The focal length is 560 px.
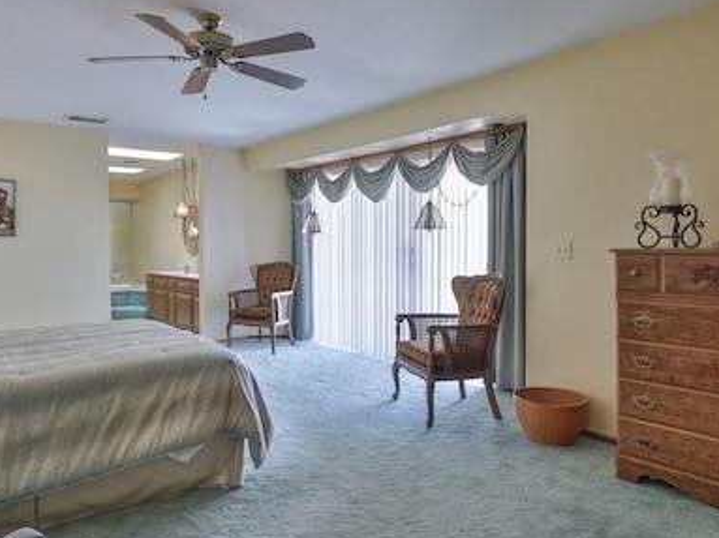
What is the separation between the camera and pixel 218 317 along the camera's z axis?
22.6 ft

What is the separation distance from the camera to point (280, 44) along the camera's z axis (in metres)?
2.75

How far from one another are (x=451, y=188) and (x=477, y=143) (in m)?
0.55

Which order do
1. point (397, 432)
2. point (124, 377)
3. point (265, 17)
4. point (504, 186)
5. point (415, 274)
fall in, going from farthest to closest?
point (415, 274) > point (504, 186) > point (397, 432) > point (265, 17) > point (124, 377)

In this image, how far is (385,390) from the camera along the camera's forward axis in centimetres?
479

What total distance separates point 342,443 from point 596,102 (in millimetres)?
2670

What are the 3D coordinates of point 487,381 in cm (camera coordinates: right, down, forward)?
(88, 80, 409)

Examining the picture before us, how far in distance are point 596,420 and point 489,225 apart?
1.70 m

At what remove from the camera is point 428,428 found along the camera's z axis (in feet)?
12.6

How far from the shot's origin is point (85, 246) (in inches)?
223

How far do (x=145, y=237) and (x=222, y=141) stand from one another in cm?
384

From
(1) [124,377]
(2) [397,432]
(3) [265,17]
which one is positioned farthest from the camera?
(2) [397,432]

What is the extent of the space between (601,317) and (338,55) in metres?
2.39

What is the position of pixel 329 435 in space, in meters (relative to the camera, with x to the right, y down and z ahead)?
(-0.21, 1.10, 3.67)

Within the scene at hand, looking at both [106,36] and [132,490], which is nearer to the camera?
[132,490]

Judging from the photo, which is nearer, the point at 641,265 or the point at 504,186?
the point at 641,265

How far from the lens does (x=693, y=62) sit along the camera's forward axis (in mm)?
3372

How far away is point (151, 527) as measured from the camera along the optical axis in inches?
93.5

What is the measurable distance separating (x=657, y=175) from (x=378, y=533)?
2.37m

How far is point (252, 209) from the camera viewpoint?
711 centimetres

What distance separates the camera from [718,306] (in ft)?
9.35

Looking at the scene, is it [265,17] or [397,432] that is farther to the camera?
[397,432]

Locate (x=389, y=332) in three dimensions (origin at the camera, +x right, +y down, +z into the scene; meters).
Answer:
(0.29, 0.68, 6.05)
